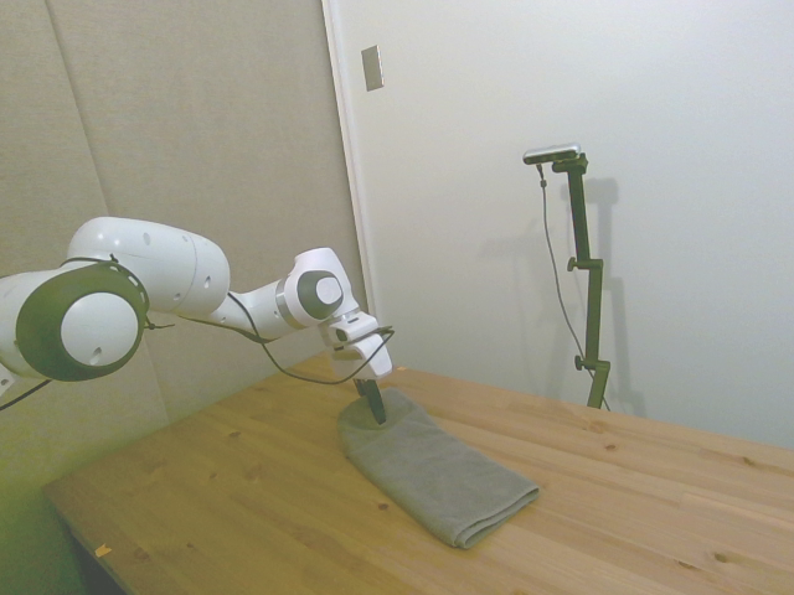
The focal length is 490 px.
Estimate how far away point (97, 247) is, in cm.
51.5
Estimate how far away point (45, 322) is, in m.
0.417
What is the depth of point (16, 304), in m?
0.432
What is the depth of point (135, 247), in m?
0.535
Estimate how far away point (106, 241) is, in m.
0.518
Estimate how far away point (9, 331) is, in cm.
43.0
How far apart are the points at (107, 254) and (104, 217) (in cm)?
4.9
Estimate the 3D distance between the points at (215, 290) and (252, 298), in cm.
21.3
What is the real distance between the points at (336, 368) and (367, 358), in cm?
16.7
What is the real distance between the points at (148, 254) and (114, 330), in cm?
12.1
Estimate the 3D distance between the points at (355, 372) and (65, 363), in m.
0.529
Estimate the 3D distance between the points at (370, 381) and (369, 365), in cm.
8.2
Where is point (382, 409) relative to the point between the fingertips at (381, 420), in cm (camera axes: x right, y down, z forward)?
0.3, -2.3, -0.8
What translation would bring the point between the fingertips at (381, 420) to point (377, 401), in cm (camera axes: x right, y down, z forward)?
-0.7, -4.1, -1.5
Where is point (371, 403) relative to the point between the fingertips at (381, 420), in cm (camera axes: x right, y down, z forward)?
-1.8, -3.7, -1.9
